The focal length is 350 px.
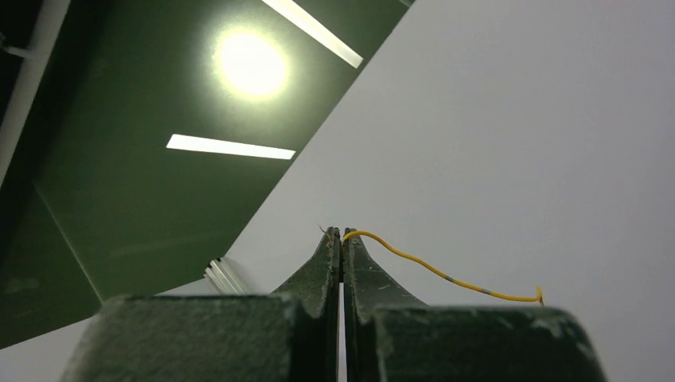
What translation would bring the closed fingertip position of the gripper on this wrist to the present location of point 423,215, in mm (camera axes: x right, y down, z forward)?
(115, 15, 343)

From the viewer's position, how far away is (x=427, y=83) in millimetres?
473

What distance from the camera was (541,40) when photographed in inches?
16.00

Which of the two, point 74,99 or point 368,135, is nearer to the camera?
point 368,135

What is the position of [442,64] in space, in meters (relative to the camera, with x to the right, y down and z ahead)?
(0.133, -0.171, 0.461)

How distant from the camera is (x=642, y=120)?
0.371m

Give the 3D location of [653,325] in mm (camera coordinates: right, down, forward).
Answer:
(352, 152, 385)

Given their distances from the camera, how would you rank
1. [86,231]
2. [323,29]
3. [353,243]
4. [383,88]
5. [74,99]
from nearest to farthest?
1. [353,243]
2. [383,88]
3. [323,29]
4. [74,99]
5. [86,231]

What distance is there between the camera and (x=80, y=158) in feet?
3.848

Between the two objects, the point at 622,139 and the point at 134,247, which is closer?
the point at 622,139

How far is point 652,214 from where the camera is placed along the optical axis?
37.5 cm

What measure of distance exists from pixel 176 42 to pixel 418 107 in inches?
34.63

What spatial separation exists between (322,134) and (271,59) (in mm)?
578

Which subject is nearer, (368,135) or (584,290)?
(584,290)

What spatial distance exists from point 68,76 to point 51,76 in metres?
0.062

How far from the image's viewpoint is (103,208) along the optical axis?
3.950 ft

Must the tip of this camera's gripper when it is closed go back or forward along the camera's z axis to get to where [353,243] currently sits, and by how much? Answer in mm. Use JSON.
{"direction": "back", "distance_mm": 29}

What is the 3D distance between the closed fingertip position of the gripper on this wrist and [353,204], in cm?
39.1

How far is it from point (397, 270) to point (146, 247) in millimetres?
1060

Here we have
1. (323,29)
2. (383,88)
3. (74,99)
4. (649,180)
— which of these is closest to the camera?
(649,180)

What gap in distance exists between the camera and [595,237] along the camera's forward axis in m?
0.402

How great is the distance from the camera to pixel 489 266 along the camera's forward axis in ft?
1.508

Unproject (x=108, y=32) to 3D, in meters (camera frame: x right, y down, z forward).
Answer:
(-0.721, -0.488, 1.045)

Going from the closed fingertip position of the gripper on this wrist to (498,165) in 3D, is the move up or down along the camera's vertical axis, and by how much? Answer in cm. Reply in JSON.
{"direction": "up", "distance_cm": 5.2}

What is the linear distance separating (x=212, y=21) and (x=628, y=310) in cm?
113.0

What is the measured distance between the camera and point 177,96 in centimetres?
107.7

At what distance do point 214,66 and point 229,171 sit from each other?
1.084ft
